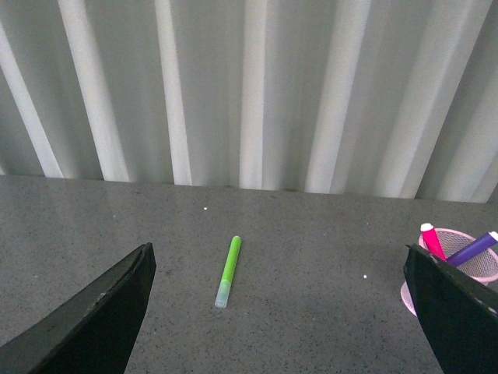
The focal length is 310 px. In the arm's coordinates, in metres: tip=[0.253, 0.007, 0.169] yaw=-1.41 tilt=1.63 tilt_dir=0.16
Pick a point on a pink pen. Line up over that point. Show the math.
Pink pen: pixel (432, 241)
Going straight down, the gripper lands: below the picture
Offset right in the picture ≈ 0.218 m
Offset up in the picture ≈ 0.227 m
Picture right, in the arm's axes = (cos(yaw), sin(yaw)) = (cos(-1.41), sin(-1.41)) = (0.160, -0.987)
Picture up, in the arm's axes = (-sin(yaw), cos(yaw)) = (0.987, 0.160)
Move = offset right * picture right + offset up * picture up = 0.218 * (0.160, -0.987) + 0.227 * (0.987, 0.160) = (0.259, -0.179) m
Goal = tip + move = (0.253, 0.007) + (0.259, -0.179) = (0.512, -0.172) m
Distance to move = sqrt(0.259^2 + (-0.179)^2) = 0.315 m
Lined up before moving (within 0.02 m)? 0.315 >= 0.02, so no
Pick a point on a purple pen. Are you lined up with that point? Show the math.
Purple pen: pixel (474, 248)
Going straight down, the gripper lands: below the picture
Offset right in the picture ≈ 0.258 m
Offset up in the picture ≈ 0.208 m
Picture right, in the arm's axes = (cos(yaw), sin(yaw)) = (cos(-1.41), sin(-1.41)) = (0.160, -0.987)
Picture up, in the arm's axes = (-sin(yaw), cos(yaw)) = (0.987, 0.160)
Move = offset right * picture right + offset up * picture up = 0.258 * (0.160, -0.987) + 0.208 * (0.987, 0.160) = (0.247, -0.221) m
Goal = tip + move = (0.253, 0.007) + (0.247, -0.221) = (0.500, -0.214) m
Distance to move = sqrt(0.247^2 + (-0.221)^2) = 0.331 m
Lined up (within 0.02 m)? 0.331 >= 0.02, so no
